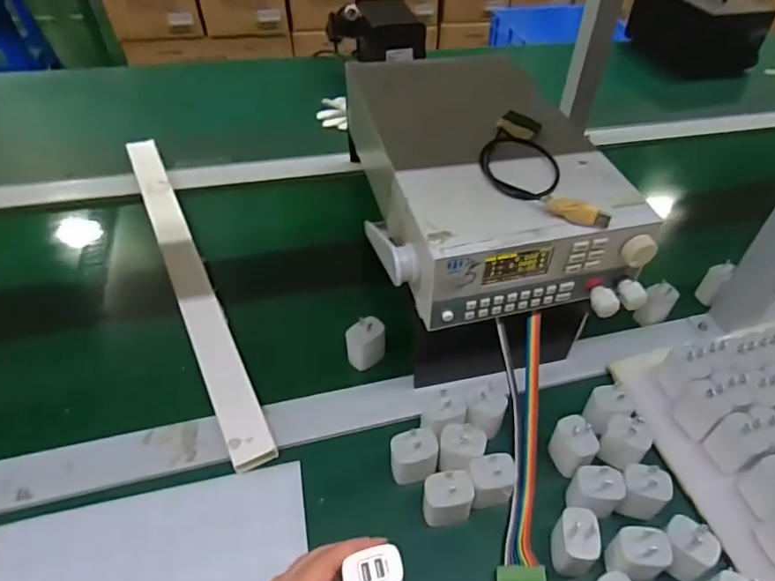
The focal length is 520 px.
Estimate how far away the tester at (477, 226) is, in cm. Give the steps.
Endpoints: (365, 222), (662, 220)
Physical size ~ 32.4 cm
Size in pixels = sqrt((662 - 365)**2 + (222 - 220)**2) = 297 px
Distance from the camera = focal length * physical size / size in pixels = 520 * 32.4 / 297 = 56.7 cm
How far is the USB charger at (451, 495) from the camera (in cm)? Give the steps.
Endpoints: (448, 470), (448, 525)
Physical size ~ 4.8 cm
Size in pixels = 525 - 470 = 55 px
Distance from the camera = focal length * physical size / size in pixels = 520 * 4.8 / 55 = 45.4 cm
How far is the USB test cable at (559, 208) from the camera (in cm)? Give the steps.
Endpoints: (507, 111), (597, 228)
Physical size ~ 13.8 cm
Size in pixels = sqrt((597 - 507)**2 + (228 - 111)**2) = 148 px
Distance from the camera = focal length * physical size / size in pixels = 520 * 13.8 / 148 = 48.5 cm
